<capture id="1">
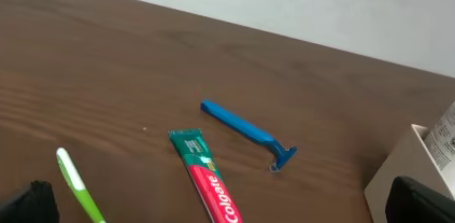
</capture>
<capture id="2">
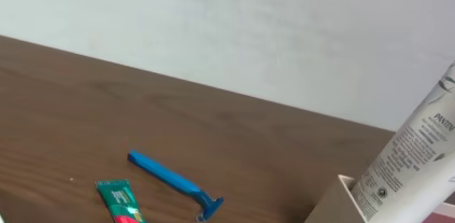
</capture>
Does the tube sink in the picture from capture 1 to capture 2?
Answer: yes
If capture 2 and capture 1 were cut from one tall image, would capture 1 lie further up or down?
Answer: down
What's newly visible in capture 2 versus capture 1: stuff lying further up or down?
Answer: up
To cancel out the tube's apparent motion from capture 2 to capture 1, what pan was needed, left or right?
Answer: right
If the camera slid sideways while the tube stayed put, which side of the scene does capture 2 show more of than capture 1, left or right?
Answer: right
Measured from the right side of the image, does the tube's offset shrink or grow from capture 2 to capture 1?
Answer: shrink
